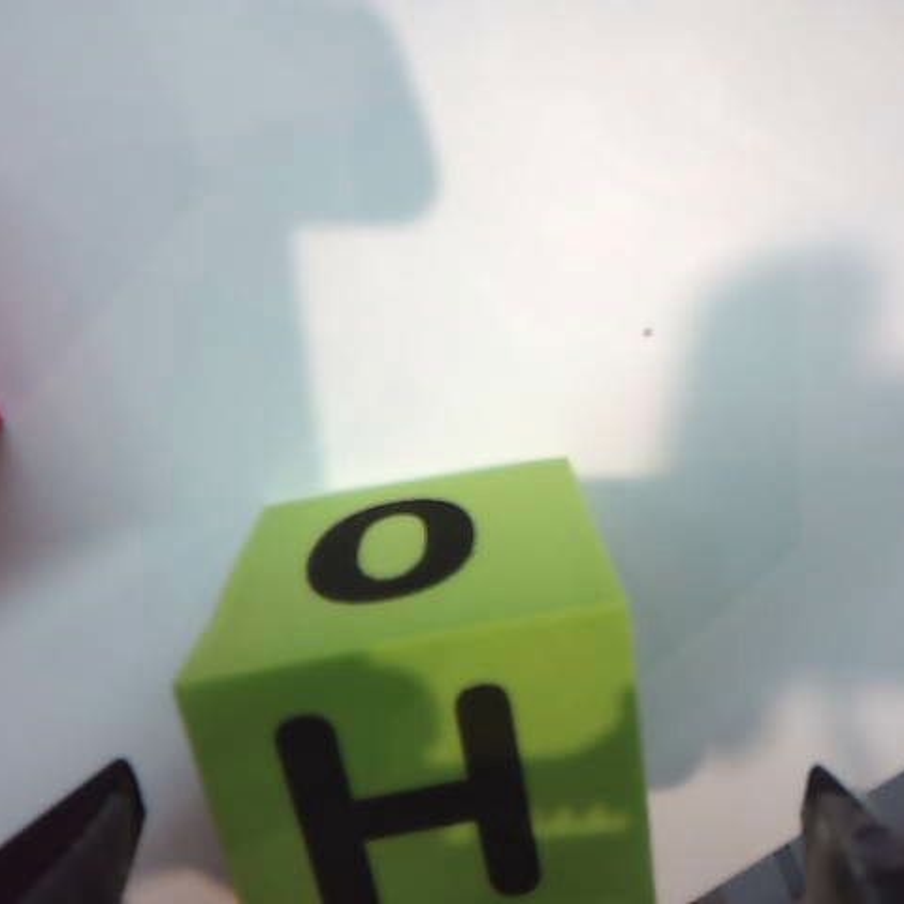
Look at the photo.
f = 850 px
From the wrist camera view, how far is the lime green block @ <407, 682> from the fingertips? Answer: Around 1.4 cm, I'd say.
